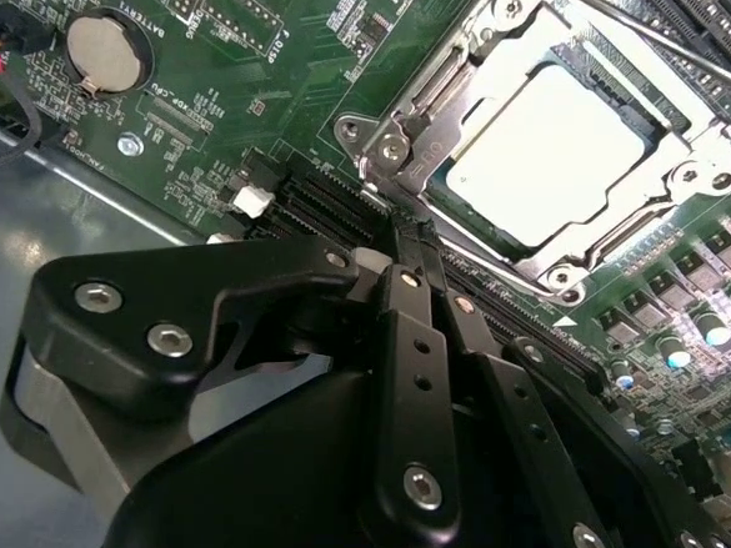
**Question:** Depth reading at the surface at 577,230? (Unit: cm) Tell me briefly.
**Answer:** The surface at 577,230 sits about 14.9 cm away.

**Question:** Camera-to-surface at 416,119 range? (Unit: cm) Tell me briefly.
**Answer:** 13.7 cm from the camera.

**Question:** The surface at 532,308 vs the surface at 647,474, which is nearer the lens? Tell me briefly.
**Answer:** It's the surface at 647,474.

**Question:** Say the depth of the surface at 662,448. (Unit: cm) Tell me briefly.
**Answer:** About 21.3 cm from the camera.

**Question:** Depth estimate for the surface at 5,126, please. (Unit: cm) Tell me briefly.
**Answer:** 14.6 cm.

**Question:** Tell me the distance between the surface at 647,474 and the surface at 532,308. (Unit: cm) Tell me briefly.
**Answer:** About 9.3 cm apart.

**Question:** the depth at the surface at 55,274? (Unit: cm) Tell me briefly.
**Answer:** Roughly 7.1 cm.

